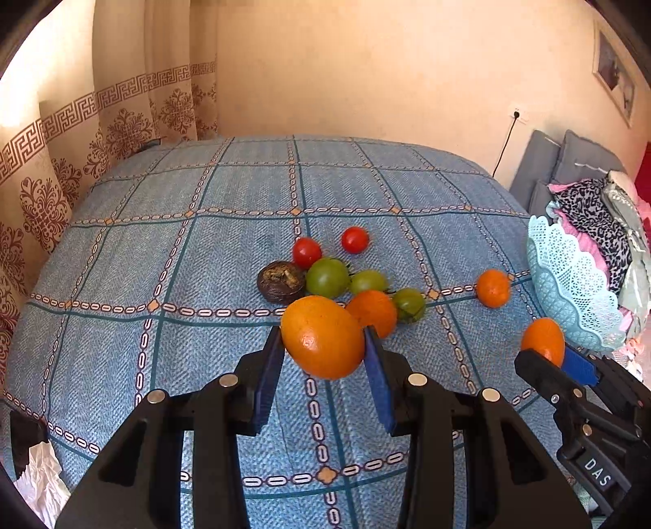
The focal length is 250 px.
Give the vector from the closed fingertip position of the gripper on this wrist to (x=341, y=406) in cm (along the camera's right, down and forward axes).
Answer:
(1.2, 5.8, 2.1)

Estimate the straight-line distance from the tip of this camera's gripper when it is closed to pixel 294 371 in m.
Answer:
0.055

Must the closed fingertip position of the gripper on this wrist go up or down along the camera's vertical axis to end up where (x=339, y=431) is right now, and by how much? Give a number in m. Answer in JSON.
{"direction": "down", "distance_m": 0.072}

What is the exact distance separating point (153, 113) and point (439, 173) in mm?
674

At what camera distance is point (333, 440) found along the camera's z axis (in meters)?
0.135

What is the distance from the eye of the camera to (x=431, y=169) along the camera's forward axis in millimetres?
405

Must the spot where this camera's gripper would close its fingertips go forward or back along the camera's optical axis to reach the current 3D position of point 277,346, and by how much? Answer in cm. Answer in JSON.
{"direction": "back", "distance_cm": 2.6}

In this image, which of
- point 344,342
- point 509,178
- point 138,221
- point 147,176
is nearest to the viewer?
point 344,342

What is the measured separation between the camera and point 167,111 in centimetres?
51.5

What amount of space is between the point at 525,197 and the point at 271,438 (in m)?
1.679

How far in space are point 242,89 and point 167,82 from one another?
452 mm

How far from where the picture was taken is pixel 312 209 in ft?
0.942

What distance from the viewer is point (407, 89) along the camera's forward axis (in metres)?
0.860

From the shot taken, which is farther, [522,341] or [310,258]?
[310,258]

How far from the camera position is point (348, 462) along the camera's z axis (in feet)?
0.410

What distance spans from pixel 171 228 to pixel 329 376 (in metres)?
0.238

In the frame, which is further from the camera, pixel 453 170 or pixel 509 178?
pixel 509 178

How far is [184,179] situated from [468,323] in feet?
1.291

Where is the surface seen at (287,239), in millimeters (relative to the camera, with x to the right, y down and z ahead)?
(-37, -30, 253)

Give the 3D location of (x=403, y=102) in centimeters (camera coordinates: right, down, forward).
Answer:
(36.1, -74.9, 90.6)

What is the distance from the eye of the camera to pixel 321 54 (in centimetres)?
74.0

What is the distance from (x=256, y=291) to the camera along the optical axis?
20.6 cm

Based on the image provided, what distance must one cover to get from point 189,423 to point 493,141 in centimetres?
156.0

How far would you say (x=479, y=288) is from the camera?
213 mm

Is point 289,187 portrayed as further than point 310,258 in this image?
Yes

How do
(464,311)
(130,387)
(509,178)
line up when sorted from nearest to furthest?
(130,387), (464,311), (509,178)

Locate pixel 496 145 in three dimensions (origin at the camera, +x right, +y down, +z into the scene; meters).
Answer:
(0.970, -0.692, 1.026)
